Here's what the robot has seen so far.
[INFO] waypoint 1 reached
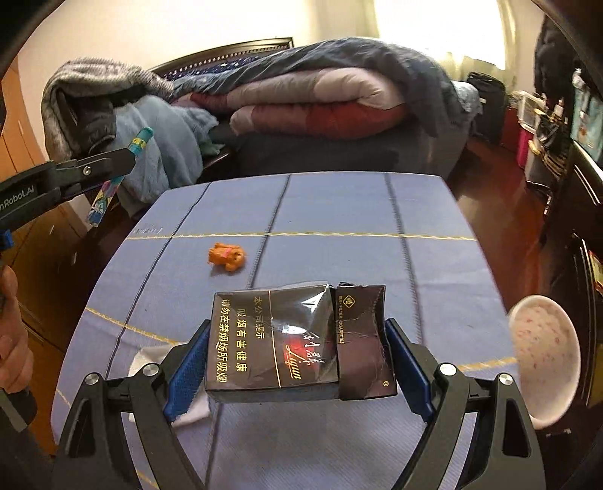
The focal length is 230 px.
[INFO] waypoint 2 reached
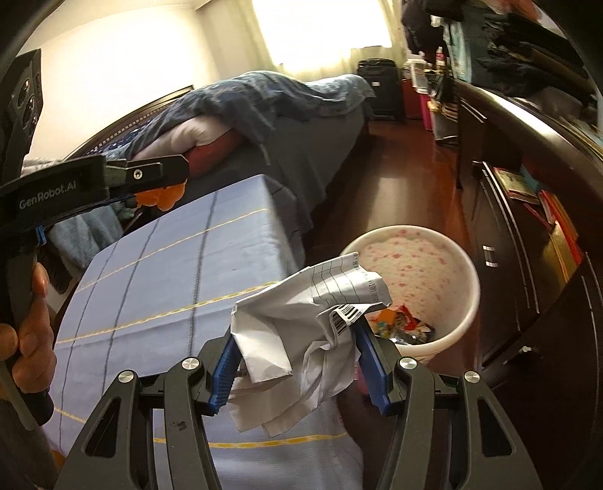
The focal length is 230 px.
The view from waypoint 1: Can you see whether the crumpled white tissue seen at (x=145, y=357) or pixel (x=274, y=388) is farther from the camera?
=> the crumpled white tissue seen at (x=145, y=357)
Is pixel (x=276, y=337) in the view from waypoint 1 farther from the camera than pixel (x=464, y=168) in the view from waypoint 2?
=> no
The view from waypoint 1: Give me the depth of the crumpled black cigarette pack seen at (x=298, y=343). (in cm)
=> roughly 9.2 cm
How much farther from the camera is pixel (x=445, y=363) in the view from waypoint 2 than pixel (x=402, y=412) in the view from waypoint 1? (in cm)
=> 37.9 cm
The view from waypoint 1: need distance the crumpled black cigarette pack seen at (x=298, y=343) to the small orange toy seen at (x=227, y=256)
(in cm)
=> roughly 17.4 cm
